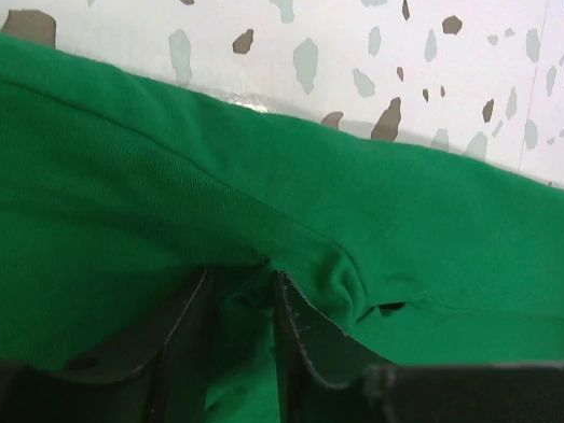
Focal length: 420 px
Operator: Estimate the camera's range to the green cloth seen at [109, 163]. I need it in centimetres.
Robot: 11.8 centimetres
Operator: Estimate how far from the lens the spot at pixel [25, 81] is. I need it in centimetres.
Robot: 10.4 centimetres
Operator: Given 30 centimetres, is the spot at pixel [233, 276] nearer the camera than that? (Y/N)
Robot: Y
